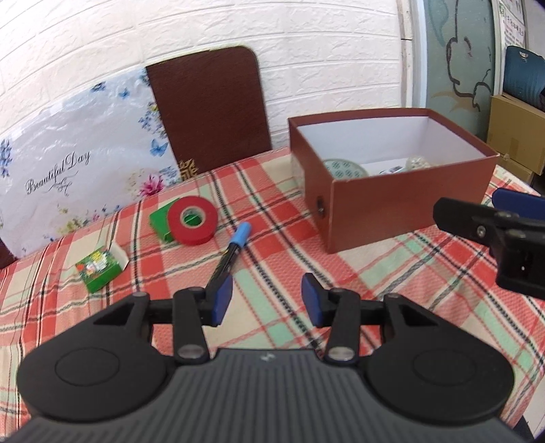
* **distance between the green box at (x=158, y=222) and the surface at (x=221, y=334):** 19.6 centimeters
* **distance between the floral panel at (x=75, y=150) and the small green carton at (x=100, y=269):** 23.4 centimeters
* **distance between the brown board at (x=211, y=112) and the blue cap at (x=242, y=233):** 25.3 centimeters
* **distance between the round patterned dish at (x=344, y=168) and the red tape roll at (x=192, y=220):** 22.8 centimeters
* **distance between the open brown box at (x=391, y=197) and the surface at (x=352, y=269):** 8.7 centimeters
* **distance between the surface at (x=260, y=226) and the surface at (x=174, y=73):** 30.2 centimeters
